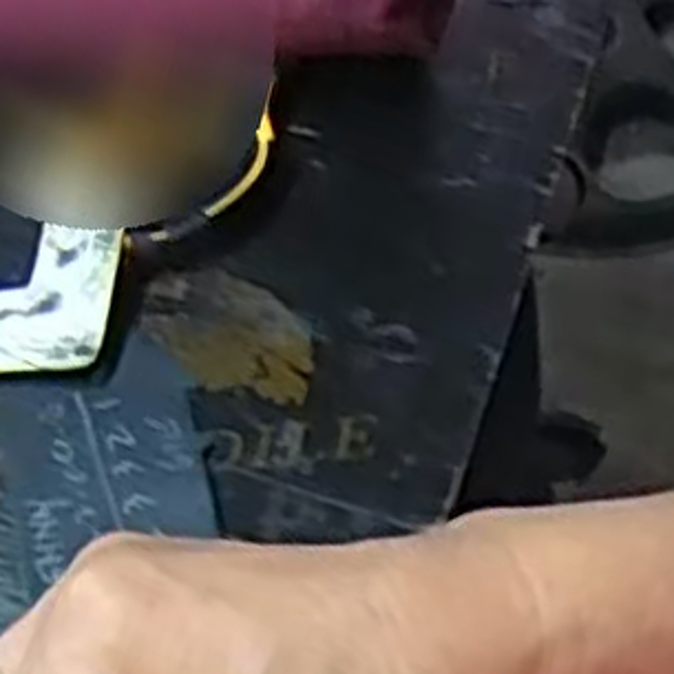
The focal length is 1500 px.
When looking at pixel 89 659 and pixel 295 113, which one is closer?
pixel 89 659

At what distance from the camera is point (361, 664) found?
27.1 cm

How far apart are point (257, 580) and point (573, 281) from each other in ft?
4.071

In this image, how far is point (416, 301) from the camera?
435 millimetres

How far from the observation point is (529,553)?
296mm

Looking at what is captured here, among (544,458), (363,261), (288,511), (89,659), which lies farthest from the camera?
(544,458)

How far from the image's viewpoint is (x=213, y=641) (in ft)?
0.882

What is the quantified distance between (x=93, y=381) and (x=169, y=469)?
0.037 m

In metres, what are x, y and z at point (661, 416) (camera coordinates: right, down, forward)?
(0.295, 0.073, 1.400)

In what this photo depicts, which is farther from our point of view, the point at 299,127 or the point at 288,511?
the point at 299,127

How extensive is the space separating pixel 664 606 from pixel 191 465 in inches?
5.41

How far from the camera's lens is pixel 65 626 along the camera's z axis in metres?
0.275

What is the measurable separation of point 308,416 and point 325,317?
1.46 inches

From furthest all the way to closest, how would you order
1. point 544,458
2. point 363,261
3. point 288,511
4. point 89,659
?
point 544,458
point 363,261
point 288,511
point 89,659

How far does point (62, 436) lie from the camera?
387mm

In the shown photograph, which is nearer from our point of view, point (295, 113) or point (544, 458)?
point (295, 113)

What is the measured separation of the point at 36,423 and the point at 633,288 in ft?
3.818

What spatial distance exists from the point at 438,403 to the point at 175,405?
7.1cm

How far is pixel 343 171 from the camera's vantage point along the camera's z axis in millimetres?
466

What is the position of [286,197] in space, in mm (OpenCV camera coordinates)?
(-15, -42, 454)

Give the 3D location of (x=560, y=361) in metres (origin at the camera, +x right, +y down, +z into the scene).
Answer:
(0.201, 0.022, 1.381)

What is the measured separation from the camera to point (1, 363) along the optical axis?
1.297ft

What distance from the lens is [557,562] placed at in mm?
293
